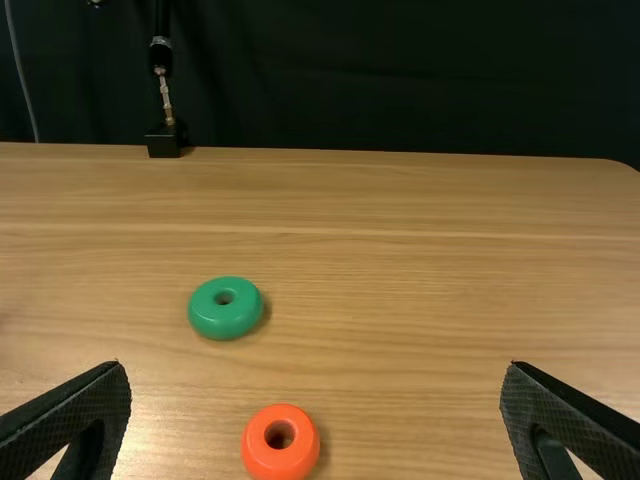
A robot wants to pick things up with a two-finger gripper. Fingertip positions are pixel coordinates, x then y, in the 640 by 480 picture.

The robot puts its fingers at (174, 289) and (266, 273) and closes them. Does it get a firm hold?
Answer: No

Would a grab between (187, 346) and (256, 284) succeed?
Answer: Yes

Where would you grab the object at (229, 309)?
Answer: [[175, 323], [276, 304]]

